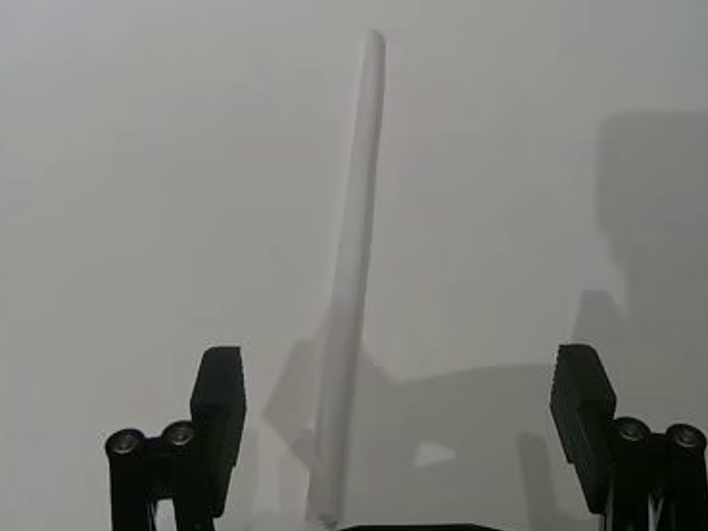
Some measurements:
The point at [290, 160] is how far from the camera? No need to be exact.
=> Seen from the camera, the point at [290, 160] lies at a depth of 29 cm.
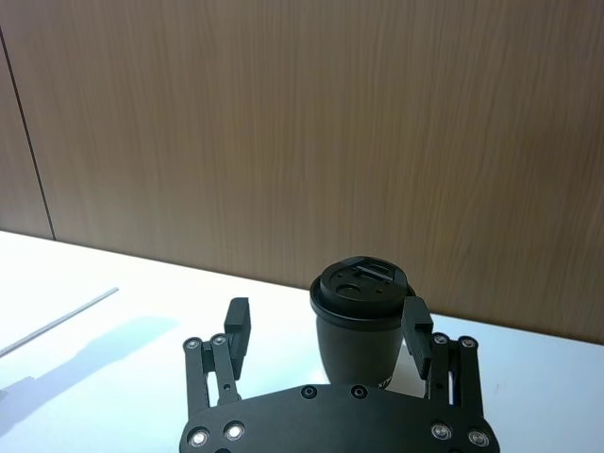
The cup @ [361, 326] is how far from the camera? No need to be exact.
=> Seen from the camera, the cup @ [361, 326] lies at a depth of 27 cm.
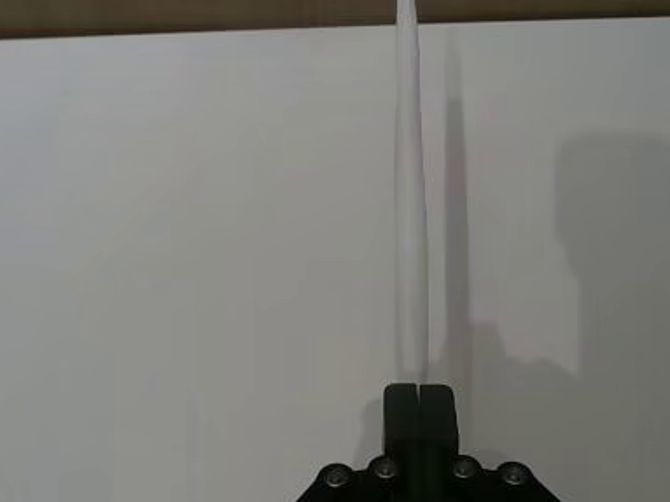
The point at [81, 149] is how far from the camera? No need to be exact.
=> Seen from the camera, the point at [81, 149] lies at a depth of 31 cm.
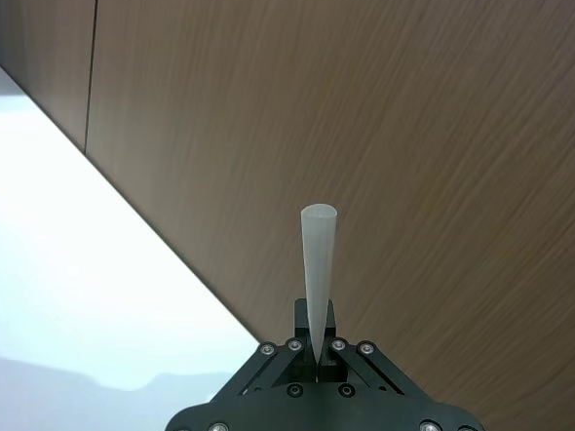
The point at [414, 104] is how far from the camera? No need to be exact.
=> Seen from the camera, the point at [414, 104] lies at a depth of 27 cm.
